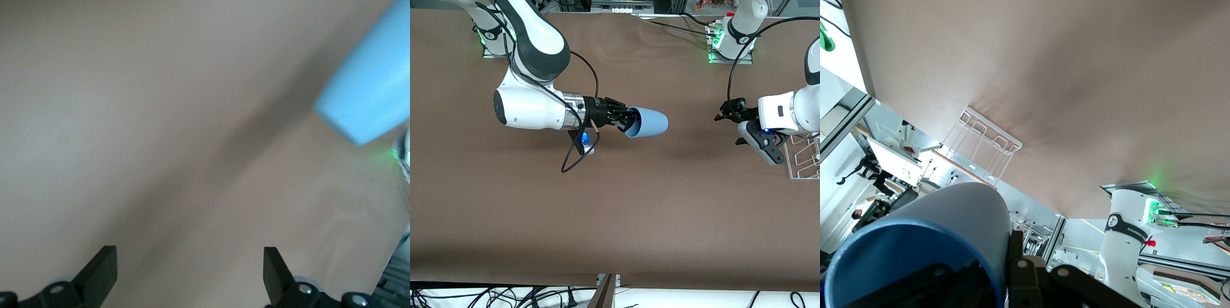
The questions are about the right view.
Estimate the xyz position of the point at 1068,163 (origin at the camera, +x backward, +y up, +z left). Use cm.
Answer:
(-82.9, -2.8, -14.1)

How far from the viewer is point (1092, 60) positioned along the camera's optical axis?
1.457 feet

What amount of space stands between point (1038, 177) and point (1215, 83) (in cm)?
74.9

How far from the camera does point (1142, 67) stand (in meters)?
0.41

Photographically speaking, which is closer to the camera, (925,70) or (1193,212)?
(925,70)

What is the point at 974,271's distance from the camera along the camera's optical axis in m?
0.11

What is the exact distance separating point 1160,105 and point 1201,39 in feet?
0.47

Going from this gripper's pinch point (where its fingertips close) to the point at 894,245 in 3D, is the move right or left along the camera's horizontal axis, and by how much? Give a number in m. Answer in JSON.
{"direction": "left", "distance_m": 0.072}

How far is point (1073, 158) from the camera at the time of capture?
78.9 cm

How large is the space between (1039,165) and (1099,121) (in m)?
0.40

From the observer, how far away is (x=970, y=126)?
86.9cm

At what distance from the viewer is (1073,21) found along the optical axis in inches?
15.63

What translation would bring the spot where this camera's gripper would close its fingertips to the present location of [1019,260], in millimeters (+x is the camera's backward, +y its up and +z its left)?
(44, 9, -7)

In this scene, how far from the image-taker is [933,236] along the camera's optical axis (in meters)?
0.18

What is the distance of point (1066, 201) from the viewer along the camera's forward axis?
3.835 feet

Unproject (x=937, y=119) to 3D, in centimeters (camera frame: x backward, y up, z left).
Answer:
(-98.3, 14.3, 35.4)

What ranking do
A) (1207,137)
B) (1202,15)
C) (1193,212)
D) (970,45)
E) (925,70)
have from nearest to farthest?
(1202,15)
(1207,137)
(970,45)
(925,70)
(1193,212)

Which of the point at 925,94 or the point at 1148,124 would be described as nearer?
the point at 1148,124

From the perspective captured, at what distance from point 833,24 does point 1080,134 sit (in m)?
0.77

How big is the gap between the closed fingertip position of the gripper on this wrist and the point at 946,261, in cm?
5.5

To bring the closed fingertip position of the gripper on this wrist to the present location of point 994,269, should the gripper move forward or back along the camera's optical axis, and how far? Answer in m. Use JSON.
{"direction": "back", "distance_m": 0.056}

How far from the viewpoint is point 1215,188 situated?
2.002 ft

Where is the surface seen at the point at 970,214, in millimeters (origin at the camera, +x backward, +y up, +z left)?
(-126, -30, 28)

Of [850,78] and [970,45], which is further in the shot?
[850,78]

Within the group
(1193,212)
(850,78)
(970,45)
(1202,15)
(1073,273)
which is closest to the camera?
(1073,273)

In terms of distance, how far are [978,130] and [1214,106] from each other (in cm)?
67.3

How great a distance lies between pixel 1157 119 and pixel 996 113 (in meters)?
0.44
